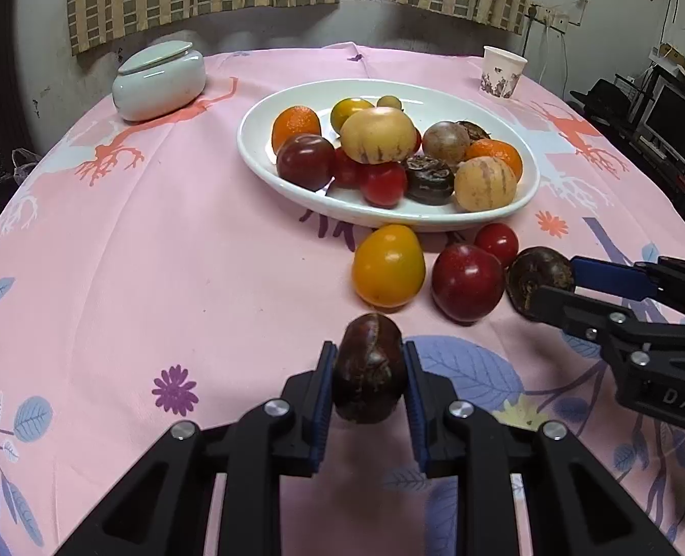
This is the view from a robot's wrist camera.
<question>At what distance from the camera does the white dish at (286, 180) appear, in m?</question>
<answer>0.18</answer>
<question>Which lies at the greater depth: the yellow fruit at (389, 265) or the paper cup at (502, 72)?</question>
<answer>paper cup</answer>
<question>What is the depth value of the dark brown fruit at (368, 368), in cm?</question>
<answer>10</answer>
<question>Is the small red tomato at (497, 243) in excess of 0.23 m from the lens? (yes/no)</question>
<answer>no</answer>
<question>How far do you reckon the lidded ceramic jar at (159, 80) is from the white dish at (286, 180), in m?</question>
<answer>0.28</answer>
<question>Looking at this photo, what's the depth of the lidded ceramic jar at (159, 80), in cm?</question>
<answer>27</answer>
